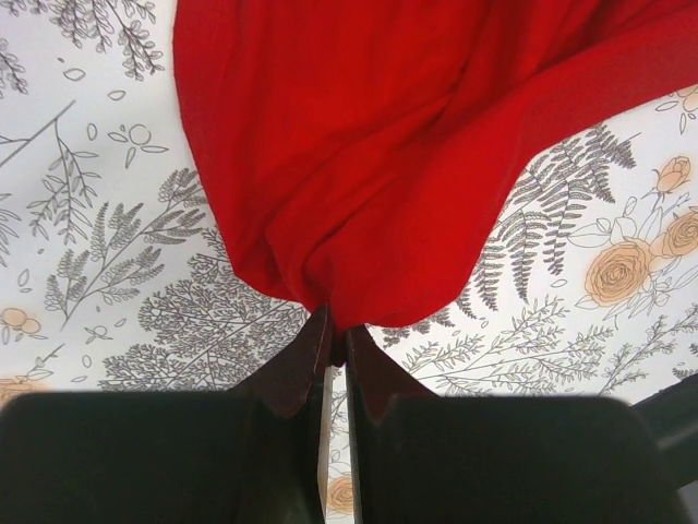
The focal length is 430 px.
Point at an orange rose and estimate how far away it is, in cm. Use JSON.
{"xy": [618, 272], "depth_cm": 23.8}
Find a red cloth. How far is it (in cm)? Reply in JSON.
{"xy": [364, 133], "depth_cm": 18.8}
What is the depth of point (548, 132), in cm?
19.4
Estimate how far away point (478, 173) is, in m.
0.191
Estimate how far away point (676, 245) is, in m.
0.236
